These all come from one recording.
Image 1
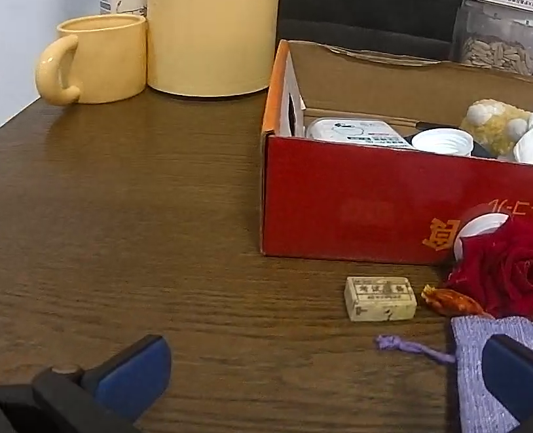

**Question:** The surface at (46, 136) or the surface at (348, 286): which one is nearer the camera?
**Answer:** The surface at (348, 286).

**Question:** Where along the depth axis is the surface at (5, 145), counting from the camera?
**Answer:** About 38.8 centimetres.

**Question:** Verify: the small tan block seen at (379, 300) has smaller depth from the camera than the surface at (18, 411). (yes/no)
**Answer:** No.

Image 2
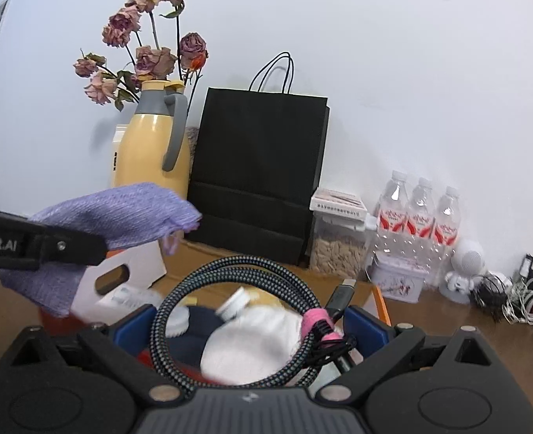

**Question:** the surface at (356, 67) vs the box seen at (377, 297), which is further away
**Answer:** The surface at (356, 67).

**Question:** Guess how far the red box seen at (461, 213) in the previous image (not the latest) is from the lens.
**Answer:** About 24.3 centimetres.

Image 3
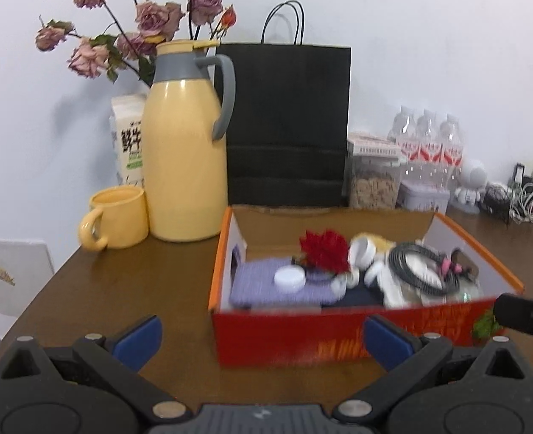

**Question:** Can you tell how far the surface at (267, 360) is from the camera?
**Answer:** About 26.3 centimetres.

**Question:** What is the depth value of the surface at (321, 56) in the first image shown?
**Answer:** About 42.7 centimetres.

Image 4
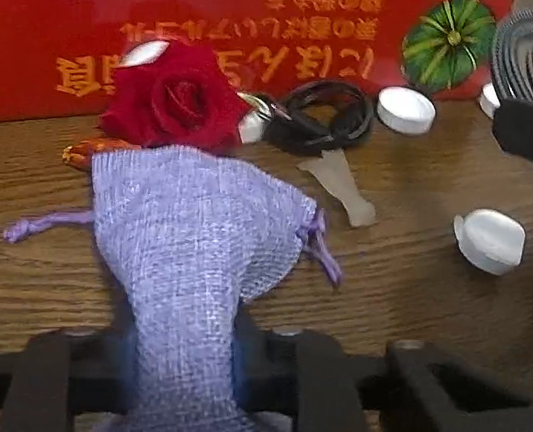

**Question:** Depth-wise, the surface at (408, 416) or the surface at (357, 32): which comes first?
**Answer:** The surface at (408, 416).

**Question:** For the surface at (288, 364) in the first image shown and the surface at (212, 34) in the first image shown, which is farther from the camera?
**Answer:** The surface at (212, 34) in the first image shown.

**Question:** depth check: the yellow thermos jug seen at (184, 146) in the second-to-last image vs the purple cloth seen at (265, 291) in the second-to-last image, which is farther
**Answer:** The yellow thermos jug.

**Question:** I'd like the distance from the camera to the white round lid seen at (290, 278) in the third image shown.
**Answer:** About 30.5 centimetres.

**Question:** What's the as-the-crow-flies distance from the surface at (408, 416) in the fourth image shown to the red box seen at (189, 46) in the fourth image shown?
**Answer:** About 18.2 centimetres.

